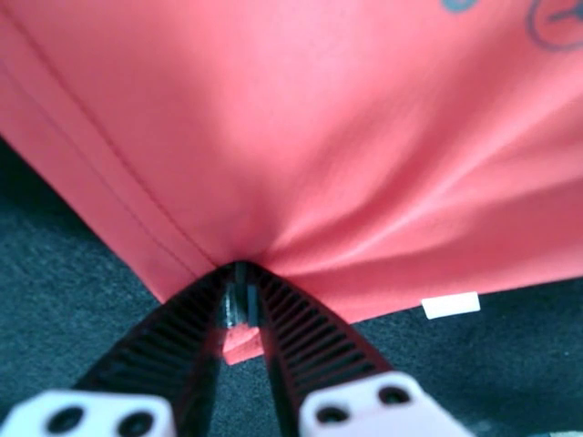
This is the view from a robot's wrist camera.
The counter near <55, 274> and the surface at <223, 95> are 9.5 centimeters apart.
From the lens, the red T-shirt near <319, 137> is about 11.3 centimeters away.
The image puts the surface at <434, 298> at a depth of 13.7 centimeters.
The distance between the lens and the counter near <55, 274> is 15.1 centimeters.
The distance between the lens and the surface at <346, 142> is 11.4 centimeters.
